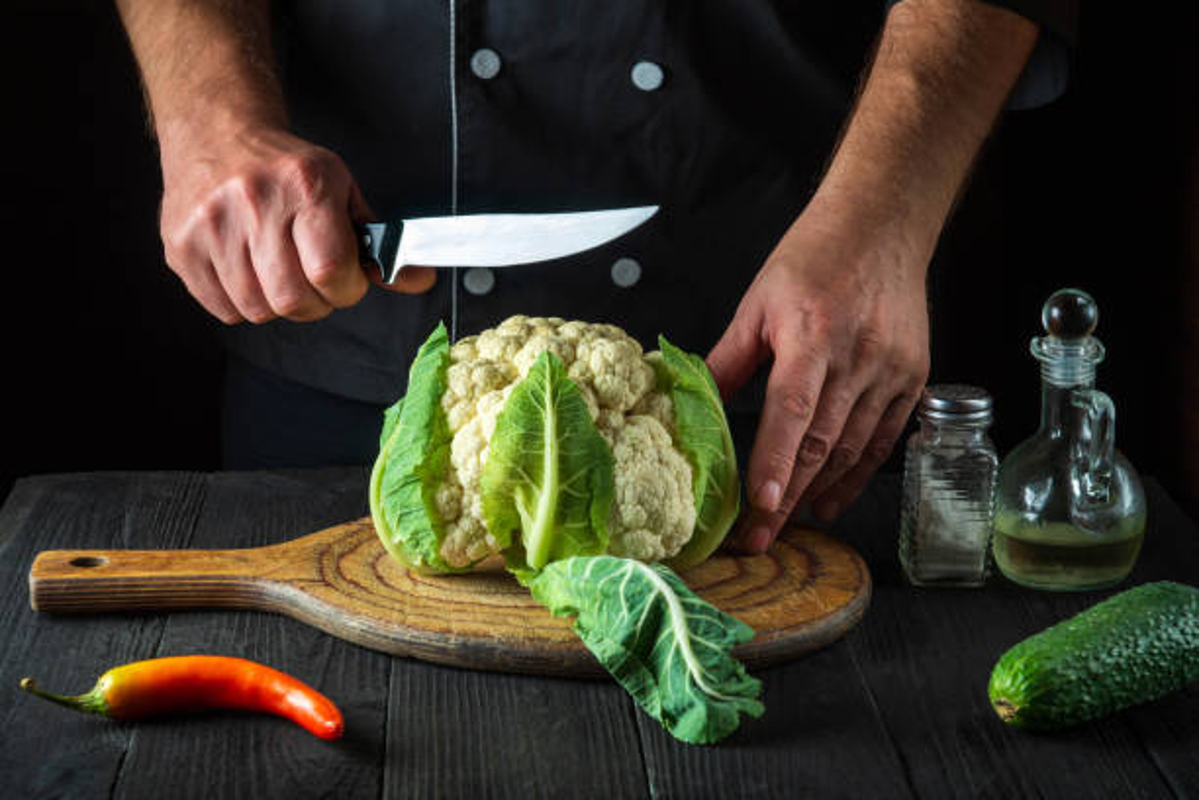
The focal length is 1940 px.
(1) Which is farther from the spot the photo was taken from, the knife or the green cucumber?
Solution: The knife.
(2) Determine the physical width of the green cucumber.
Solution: 4.7 cm.
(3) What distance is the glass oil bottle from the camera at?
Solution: 101.1 cm.
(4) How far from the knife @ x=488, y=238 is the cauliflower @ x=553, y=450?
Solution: 15.0 cm.
